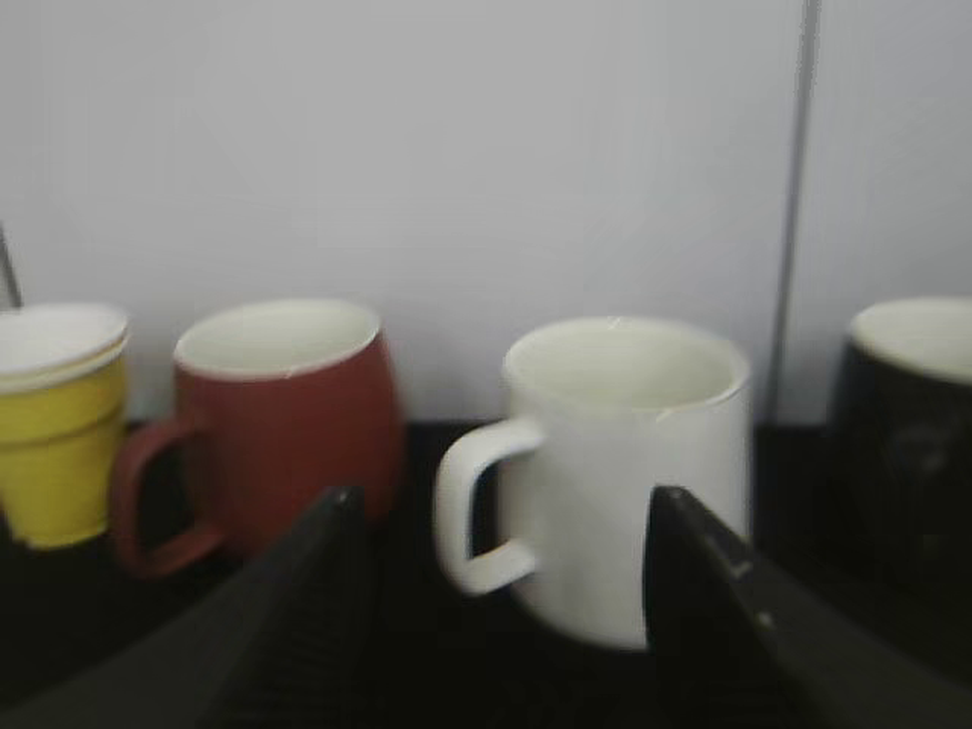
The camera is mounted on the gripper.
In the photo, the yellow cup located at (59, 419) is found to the left of the gripper.
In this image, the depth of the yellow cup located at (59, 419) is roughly eleven inches.
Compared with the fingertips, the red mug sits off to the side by three inches to the left.
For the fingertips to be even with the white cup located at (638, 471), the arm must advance four inches.
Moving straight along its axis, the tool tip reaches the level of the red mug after five inches.
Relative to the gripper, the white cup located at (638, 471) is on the right.
